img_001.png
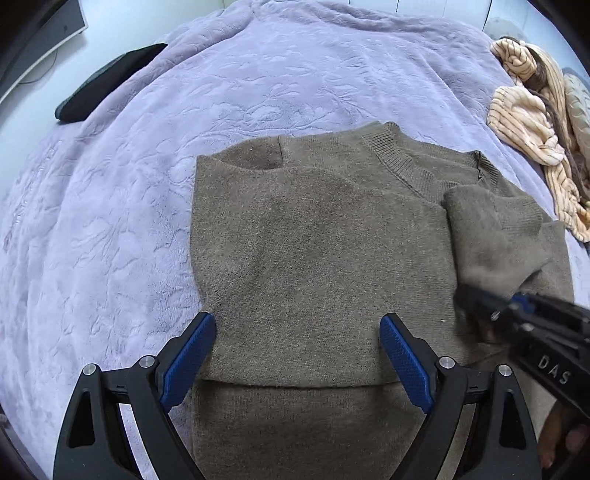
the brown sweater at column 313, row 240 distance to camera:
13.9 cm
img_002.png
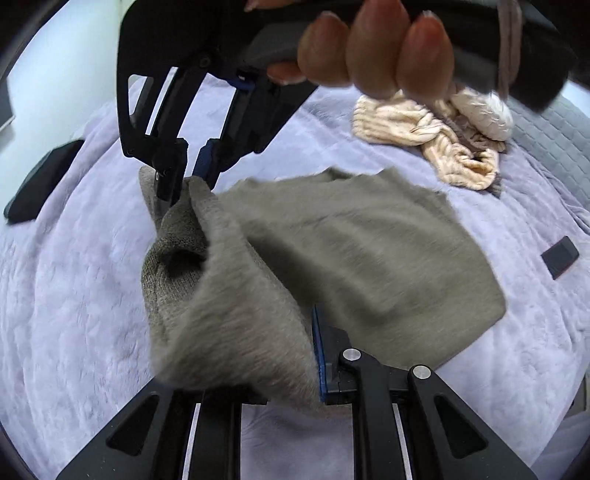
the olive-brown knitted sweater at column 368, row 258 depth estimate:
22.7 cm
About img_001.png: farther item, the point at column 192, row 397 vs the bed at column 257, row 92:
The bed at column 257, row 92
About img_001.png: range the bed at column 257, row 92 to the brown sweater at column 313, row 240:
20.4 cm
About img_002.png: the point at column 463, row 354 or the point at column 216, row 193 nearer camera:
The point at column 463, row 354
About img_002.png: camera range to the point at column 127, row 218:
24.6 cm
